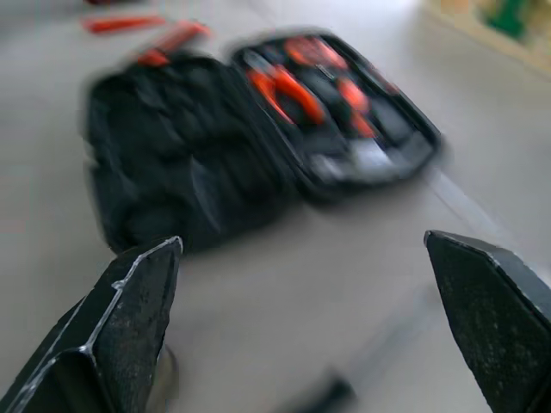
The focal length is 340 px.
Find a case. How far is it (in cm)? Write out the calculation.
Pixel: (257, 129)
Endpoints: (89, 176), (382, 75)
Size in pixels = sqrt((382 - 89)^2 + (176 - 75)^2) = 310 px
Real size ≈ 27.9 cm
Depth = focal length * real size / size in pixels = 340 * 27.9 / 310 = 30.6 cm
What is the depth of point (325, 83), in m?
0.322
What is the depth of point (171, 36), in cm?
43.5
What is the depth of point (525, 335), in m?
0.061
